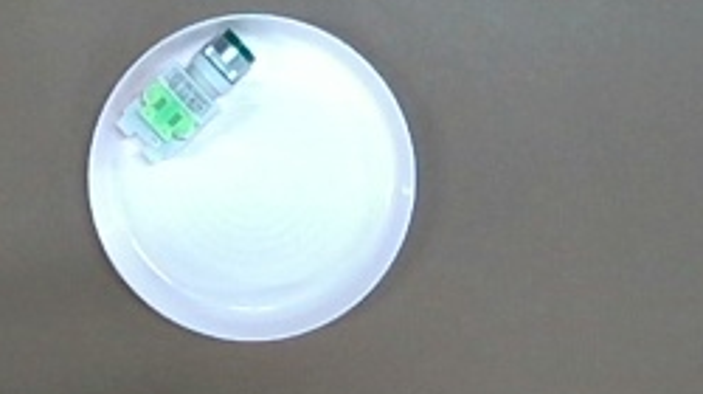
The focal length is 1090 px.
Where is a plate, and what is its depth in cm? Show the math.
Location: (257, 234)
Edges: (88, 177), (414, 177)
Size in pixels = 414 - 88 = 326 px
Real size: about 18.6 cm
Distance = focal length * real size / size in pixels = 1090 * 18.6 / 326 = 62.2 cm
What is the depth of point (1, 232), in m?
0.638
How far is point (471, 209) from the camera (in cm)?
63.1
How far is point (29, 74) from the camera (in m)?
0.628
